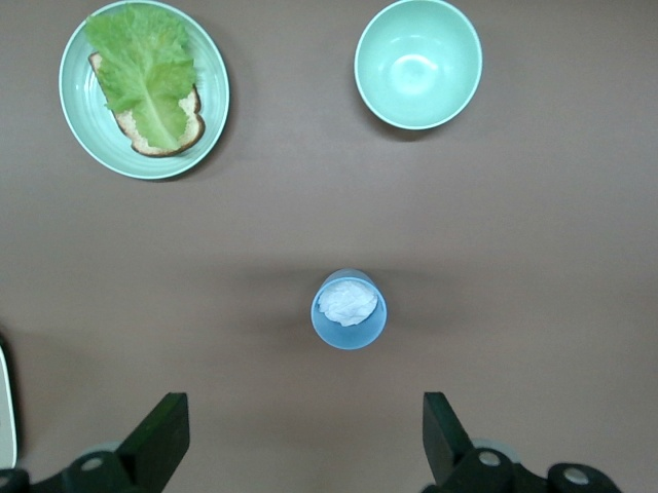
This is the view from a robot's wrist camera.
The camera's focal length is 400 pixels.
Q: the move, not forward, that aims the claw at the pale green bowl at x=418, y=50? I need it in cm.
A: 11.0 centimetres to the right / 26.7 centimetres up.
Q: Compute the distance between the fingertips and the sky-blue cup at x=357, y=336. I need it in cm.
A: 30.0 centimetres.
Q: How much reach is still needed along the approach axis to get level with the pale green bowl at x=418, y=50? I need it in cm.
A: 31.9 centimetres.
